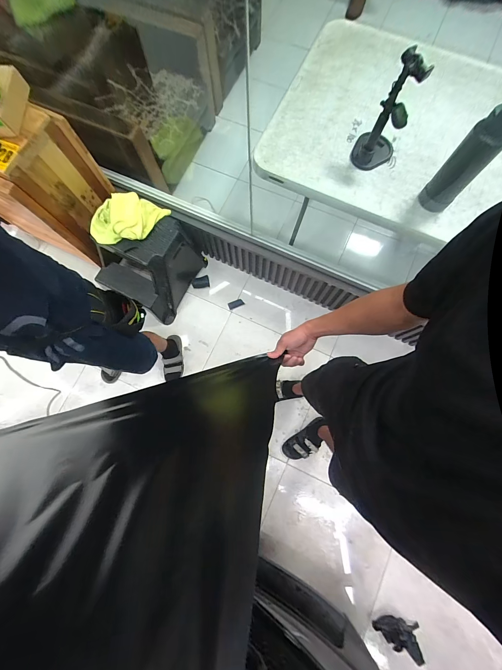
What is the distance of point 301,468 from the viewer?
4.465 feet

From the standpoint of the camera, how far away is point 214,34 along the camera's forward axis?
1419 mm

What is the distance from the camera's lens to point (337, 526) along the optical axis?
4.307 ft

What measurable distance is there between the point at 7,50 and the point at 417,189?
67.65 inches

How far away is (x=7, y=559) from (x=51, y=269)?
546 mm

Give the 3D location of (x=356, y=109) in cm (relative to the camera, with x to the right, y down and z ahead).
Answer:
(35.3, -75.1, 91.5)

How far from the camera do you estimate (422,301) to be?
1.225ft

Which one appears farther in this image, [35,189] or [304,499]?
[304,499]

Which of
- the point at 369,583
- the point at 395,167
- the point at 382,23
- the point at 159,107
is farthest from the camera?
the point at 382,23

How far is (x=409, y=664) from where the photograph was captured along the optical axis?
3.790 ft

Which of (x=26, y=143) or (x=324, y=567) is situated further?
(x=324, y=567)

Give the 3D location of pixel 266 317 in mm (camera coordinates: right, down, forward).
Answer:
(82, -96, 1504)

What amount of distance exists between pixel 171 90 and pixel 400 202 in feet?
4.368

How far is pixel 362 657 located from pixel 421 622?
19.44 inches

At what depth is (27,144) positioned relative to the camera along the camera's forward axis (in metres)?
0.917

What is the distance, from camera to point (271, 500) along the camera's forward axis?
133.1cm

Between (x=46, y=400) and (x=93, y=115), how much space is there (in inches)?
55.24

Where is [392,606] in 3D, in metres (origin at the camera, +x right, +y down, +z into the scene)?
(0.628, 1.203, 1.217)

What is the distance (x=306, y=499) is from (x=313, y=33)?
2.968 m

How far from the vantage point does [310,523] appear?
1.313m

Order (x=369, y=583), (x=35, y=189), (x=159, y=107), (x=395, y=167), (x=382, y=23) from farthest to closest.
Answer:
1. (x=382, y=23)
2. (x=159, y=107)
3. (x=369, y=583)
4. (x=35, y=189)
5. (x=395, y=167)

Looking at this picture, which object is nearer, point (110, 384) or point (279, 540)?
point (279, 540)

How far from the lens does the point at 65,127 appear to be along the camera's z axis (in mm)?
1009
